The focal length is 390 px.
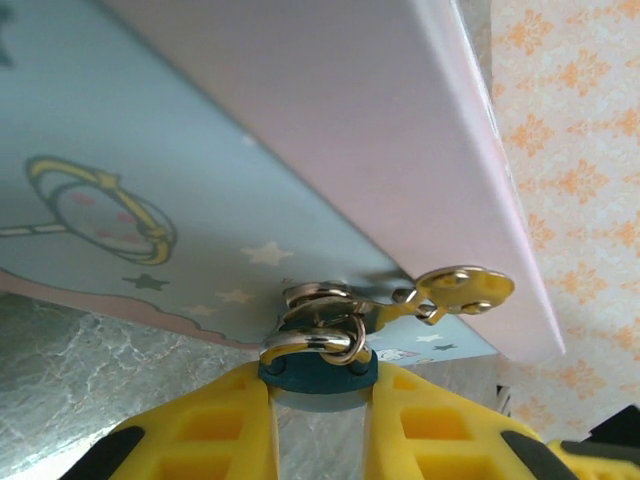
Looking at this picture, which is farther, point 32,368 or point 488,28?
point 488,28

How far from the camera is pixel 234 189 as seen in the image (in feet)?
0.183

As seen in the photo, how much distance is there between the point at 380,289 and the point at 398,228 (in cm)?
2.2

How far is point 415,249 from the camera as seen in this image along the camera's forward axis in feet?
0.220

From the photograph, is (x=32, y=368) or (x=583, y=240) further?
(x=583, y=240)

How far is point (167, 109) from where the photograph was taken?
45 millimetres

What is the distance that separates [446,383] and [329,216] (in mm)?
358

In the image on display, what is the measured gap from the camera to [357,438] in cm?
23.5

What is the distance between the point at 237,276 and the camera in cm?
7.8

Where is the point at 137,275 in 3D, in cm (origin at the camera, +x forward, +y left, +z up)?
(7.8, 3.5, -0.7)

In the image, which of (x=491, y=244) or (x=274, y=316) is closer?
(x=491, y=244)

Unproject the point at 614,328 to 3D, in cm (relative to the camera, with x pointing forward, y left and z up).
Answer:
(52.8, -40.6, -11.9)

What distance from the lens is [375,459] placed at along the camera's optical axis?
0.062 meters

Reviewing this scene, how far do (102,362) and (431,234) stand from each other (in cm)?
10.2

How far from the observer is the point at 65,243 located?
0.220 feet

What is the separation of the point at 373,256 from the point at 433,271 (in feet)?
0.038

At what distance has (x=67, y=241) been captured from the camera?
66 millimetres

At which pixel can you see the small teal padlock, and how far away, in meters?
(318,371), 0.082 meters
